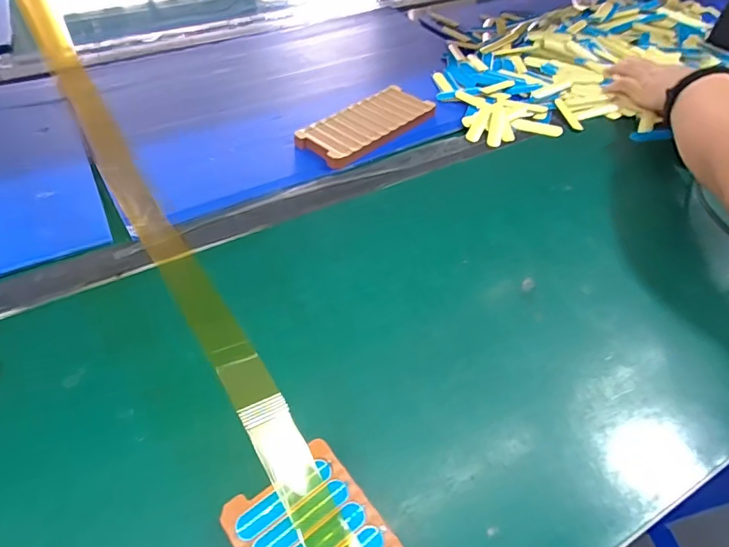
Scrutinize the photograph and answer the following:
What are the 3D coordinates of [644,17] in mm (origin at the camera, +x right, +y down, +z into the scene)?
(435, -399, 747)

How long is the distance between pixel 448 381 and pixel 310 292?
0.433 feet

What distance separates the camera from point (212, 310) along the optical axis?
31.0 cm

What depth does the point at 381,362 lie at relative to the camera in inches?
13.83

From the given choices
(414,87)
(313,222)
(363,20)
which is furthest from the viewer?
(363,20)

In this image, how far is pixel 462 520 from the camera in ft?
0.932

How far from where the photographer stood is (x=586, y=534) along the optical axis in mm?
287

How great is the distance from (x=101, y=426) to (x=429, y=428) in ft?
0.727

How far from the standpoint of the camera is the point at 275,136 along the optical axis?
55.6 cm

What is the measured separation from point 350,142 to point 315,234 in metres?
0.142

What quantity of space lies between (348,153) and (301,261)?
16.3cm

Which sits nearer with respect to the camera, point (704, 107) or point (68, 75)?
point (68, 75)

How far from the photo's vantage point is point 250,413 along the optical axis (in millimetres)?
267

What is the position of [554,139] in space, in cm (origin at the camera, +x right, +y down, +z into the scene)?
(23.1, -16.3, 57.7)

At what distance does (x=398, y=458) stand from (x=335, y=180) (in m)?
0.295

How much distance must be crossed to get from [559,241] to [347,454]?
11.51 inches

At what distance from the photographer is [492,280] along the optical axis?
0.416 m

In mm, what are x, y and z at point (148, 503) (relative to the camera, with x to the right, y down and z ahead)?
(-132, 140, 275)

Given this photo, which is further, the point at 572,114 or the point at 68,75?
the point at 572,114

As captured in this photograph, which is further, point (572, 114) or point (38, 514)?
point (572, 114)

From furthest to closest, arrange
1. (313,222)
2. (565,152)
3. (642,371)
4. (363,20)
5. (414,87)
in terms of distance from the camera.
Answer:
(363,20) > (414,87) > (565,152) > (313,222) > (642,371)

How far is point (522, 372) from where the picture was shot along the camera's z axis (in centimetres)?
35.8

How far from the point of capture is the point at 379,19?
83.8 cm
